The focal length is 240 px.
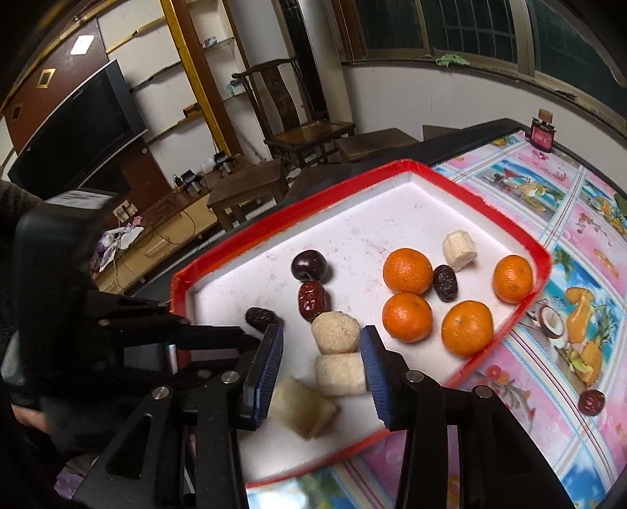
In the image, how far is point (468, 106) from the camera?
89.9 centimetres

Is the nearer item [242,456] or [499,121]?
[242,456]

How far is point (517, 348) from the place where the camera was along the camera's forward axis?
0.127 m

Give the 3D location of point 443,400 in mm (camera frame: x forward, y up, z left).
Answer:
(62, -42, -40)

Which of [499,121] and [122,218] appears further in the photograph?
[122,218]

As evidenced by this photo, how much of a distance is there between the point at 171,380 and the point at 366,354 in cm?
9.7

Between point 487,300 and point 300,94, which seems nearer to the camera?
point 487,300

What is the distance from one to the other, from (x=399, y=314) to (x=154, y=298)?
0.270 metres

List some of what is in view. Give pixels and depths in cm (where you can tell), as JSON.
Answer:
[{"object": "lone pale cane stub", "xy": [459, 251], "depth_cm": 16.0}, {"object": "small dark date", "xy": [445, 283], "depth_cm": 15.6}, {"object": "flowered pink tabletop", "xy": [568, 196]}]

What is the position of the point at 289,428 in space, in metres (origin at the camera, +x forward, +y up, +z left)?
(0.115, -0.090, 0.017)

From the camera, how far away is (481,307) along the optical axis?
12.2cm

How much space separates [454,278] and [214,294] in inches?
8.37

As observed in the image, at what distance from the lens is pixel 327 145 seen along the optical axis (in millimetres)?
1301

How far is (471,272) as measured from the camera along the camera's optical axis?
0.566 ft

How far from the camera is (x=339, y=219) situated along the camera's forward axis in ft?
0.821

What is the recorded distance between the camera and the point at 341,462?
0.113 meters

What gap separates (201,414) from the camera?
0.056 meters

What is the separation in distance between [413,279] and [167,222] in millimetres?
1624
